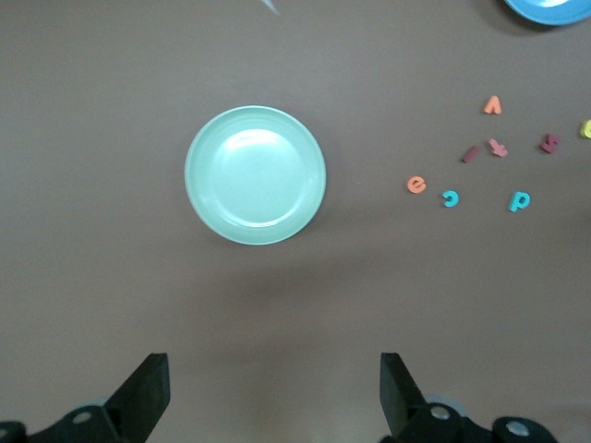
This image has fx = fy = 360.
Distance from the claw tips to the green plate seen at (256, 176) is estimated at 39.0 centimetres.
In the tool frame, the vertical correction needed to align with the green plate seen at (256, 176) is 10.2 centimetres up.
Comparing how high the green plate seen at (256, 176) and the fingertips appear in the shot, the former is higher.
